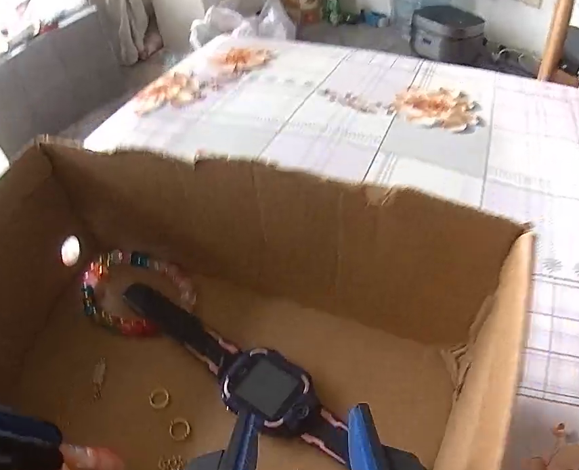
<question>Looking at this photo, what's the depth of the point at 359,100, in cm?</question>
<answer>45.9 centimetres</answer>
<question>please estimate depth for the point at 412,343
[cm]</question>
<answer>24.9 centimetres</answer>
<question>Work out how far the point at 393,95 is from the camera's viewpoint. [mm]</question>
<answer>466 millimetres</answer>
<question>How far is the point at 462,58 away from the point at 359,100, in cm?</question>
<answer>124.8 centimetres</answer>
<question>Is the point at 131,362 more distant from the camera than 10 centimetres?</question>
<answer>Yes</answer>
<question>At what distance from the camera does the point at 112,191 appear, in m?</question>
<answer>0.268 metres</answer>
